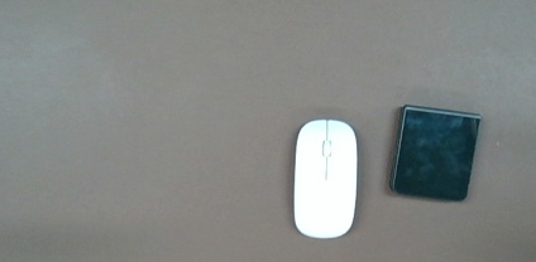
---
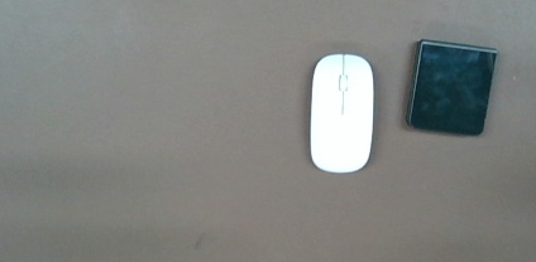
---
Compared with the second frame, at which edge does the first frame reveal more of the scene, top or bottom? Top.
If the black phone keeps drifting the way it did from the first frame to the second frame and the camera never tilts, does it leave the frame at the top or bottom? Top.
